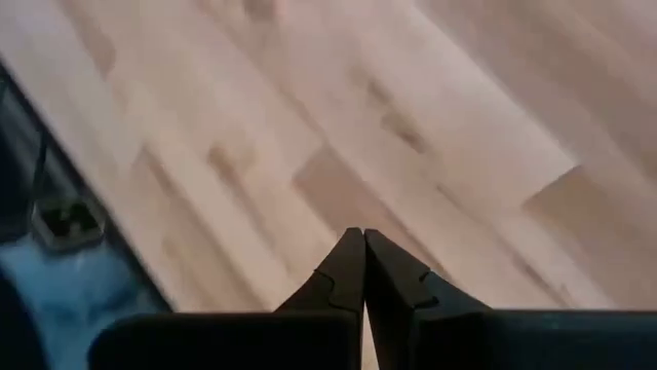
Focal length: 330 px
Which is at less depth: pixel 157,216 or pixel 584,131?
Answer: pixel 584,131
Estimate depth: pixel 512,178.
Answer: 17.2 cm
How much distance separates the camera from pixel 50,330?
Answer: 52.4 cm
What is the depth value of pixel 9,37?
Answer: 34.5 cm
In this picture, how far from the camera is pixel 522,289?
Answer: 17.9 cm
